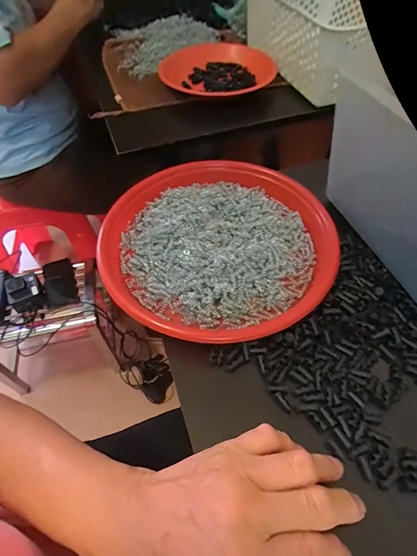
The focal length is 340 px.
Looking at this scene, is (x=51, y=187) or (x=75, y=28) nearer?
(x=75, y=28)

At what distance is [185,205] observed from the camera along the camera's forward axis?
15.34 inches

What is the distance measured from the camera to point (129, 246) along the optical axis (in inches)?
14.57

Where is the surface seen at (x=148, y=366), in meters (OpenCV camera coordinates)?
(-0.183, 0.267, 1.038)

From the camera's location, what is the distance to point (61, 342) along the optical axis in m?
1.06

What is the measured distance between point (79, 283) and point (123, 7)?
2.132 ft

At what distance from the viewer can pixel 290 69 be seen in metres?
0.59

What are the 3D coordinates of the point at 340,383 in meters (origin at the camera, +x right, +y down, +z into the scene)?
(0.108, 0.086, 0.280)

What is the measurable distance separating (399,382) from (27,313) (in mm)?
817

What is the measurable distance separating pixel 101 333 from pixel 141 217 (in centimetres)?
74.3

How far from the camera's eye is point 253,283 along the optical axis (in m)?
0.33

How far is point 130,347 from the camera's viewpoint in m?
1.07

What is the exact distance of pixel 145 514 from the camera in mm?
200

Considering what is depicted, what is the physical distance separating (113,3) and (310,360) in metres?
0.86

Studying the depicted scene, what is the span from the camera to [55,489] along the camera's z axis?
8.71 inches

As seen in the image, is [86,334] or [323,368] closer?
[323,368]

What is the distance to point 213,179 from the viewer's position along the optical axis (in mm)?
428

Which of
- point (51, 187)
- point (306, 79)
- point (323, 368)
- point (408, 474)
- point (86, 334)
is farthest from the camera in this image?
point (86, 334)

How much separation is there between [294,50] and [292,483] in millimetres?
610

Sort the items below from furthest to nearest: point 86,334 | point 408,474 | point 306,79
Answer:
point 86,334 > point 306,79 > point 408,474

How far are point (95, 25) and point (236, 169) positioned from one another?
0.57m

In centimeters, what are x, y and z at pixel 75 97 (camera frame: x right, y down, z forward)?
(-30.7, -41.7, 79.5)
